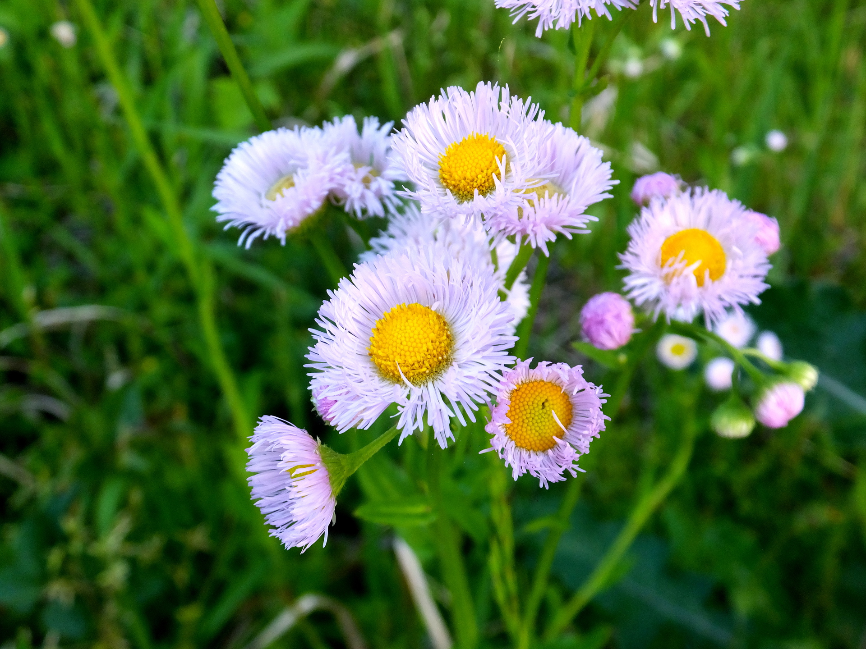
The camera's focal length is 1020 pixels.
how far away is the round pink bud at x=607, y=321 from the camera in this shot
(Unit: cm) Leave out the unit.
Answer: 11.9
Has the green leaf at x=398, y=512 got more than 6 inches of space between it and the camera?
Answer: Nope
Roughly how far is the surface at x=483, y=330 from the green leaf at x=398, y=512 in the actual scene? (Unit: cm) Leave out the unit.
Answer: 3.0
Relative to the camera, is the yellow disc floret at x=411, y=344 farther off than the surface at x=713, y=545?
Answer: Nope
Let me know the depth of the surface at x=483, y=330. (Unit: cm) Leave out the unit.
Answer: 10.3
